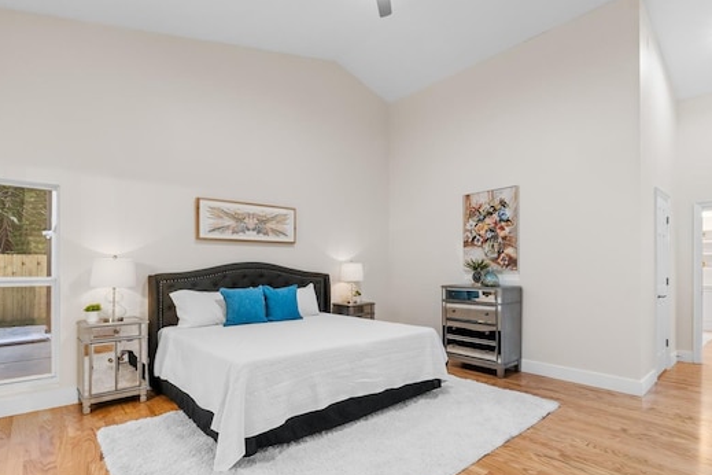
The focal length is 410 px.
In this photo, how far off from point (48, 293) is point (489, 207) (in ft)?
15.1

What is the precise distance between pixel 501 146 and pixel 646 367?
112 inches

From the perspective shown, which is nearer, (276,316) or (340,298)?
(276,316)

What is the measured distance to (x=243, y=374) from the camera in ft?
8.32

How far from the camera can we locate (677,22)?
4042 mm

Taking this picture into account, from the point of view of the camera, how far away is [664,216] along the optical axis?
4.48m

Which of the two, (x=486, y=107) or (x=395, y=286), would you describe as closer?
(x=486, y=107)

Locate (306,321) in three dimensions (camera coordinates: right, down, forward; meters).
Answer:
(-0.50, 0.88, 4.29)

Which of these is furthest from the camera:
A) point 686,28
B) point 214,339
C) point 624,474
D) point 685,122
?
point 685,122

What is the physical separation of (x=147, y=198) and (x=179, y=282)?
90cm

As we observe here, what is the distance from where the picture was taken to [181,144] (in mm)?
4603

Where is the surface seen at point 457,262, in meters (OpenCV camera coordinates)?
(1.35, 0.34, 5.34)

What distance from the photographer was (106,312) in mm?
4026

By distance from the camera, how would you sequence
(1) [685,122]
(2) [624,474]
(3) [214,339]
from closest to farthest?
(2) [624,474] → (3) [214,339] → (1) [685,122]

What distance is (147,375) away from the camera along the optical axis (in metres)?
3.85

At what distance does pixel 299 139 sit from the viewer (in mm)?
5524

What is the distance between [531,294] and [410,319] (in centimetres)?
198

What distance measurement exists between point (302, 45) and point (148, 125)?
2.08m

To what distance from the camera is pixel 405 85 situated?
6.06 m

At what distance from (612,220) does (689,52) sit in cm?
233

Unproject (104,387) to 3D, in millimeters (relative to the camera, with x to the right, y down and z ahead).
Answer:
(-2148, 1302, 3661)

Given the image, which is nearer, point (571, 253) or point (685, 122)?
point (571, 253)

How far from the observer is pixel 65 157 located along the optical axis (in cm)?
395
